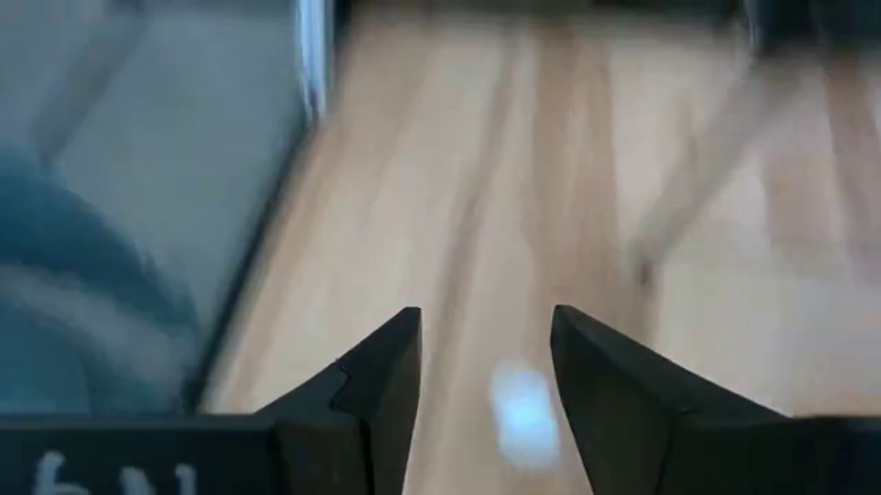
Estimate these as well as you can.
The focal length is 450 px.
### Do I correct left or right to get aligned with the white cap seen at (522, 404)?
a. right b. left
a.

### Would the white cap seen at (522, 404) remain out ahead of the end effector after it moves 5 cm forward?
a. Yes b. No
a.

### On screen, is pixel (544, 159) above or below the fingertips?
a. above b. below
a.

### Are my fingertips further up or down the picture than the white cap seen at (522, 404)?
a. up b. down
a.

